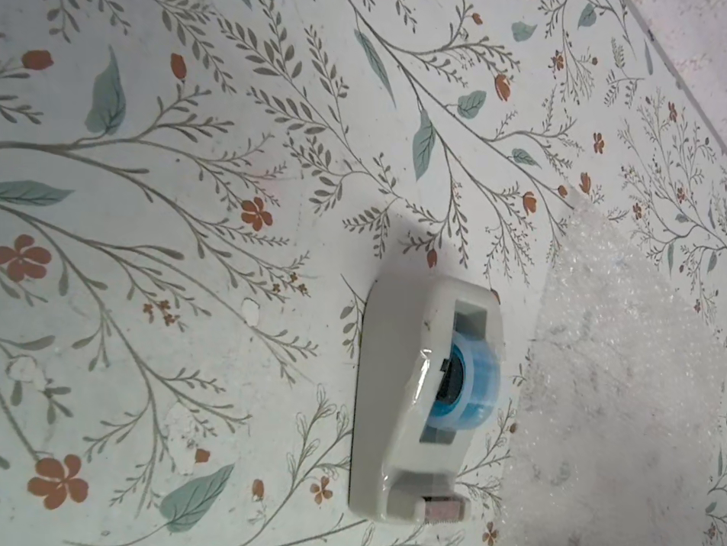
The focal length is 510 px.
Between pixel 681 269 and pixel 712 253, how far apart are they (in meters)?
0.069

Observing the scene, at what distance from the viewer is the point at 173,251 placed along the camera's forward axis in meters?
0.216

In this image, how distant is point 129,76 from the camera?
0.216 meters

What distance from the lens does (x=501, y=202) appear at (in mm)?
320

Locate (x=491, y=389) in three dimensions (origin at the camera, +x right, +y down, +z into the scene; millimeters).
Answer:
(61, 52, 236)

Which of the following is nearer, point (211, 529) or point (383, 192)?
point (211, 529)

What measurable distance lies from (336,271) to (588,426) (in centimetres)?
22.0

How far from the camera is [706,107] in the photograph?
1.773 ft

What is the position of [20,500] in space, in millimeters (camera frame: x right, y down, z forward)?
(-115, 73, 180)

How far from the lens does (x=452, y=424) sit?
0.238 meters

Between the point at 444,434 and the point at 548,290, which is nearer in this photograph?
the point at 444,434

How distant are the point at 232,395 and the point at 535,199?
227 millimetres

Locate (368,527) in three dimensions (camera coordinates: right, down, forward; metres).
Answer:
(0.003, 0.120, 0.248)

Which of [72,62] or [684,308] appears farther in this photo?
[684,308]

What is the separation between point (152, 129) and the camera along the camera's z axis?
217 millimetres

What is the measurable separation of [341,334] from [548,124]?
21.1 centimetres

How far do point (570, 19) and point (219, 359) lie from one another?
33.3 cm

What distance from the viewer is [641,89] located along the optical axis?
1.396 ft

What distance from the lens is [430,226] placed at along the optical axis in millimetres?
288

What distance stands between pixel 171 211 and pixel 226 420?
0.270 feet

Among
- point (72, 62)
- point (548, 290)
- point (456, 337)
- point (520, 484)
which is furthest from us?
point (548, 290)

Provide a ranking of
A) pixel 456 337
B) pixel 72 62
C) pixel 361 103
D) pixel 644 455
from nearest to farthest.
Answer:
pixel 72 62
pixel 456 337
pixel 361 103
pixel 644 455

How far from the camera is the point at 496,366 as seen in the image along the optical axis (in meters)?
0.240
